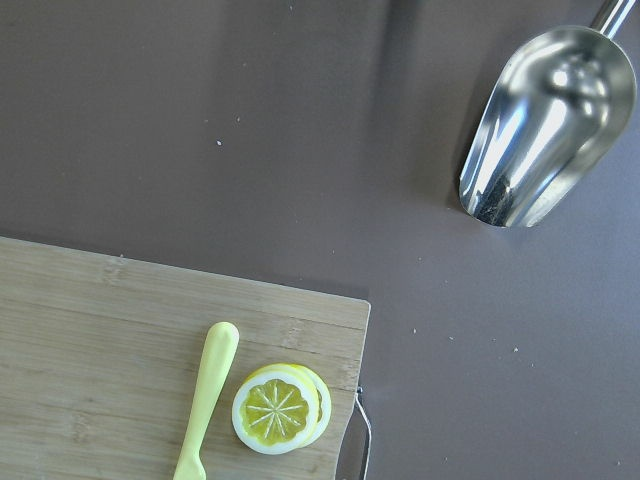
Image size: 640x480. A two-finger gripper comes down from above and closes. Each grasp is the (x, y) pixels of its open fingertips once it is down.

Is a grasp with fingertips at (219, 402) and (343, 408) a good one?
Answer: Yes

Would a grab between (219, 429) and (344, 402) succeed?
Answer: Yes

